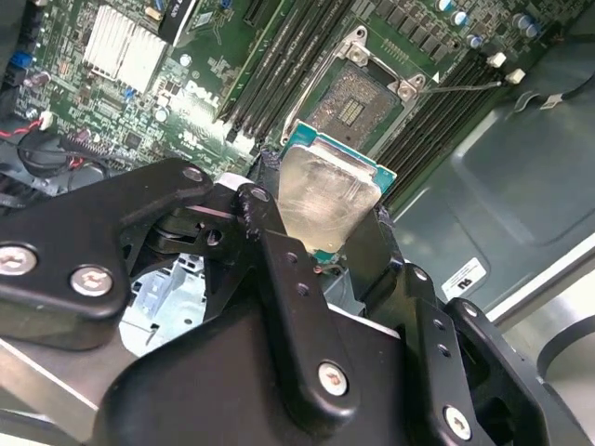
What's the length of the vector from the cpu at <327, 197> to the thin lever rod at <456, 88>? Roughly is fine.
189 millimetres.

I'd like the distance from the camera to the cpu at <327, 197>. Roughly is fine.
146 millimetres.

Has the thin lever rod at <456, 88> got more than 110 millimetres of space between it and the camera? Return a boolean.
True

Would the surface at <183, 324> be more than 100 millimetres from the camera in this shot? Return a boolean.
True

